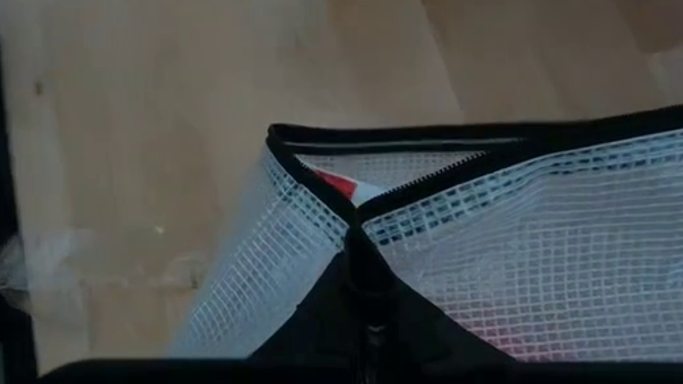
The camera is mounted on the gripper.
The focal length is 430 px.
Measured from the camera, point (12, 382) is 21.2cm away.
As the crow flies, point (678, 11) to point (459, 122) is 11.3cm.
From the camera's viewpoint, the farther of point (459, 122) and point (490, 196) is point (459, 122).
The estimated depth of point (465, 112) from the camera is 21.2cm.
